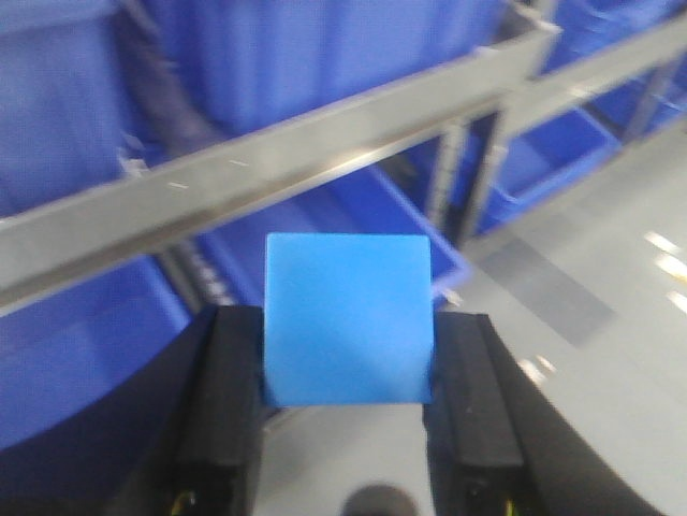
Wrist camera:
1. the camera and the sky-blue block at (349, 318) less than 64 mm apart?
No
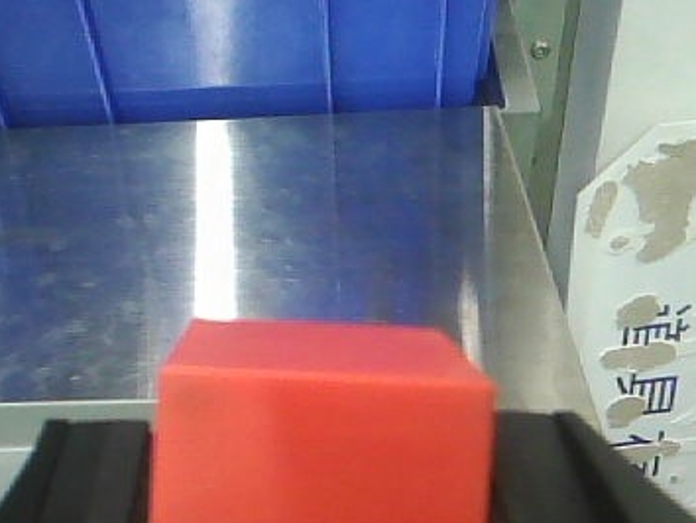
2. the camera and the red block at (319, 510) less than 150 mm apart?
Yes
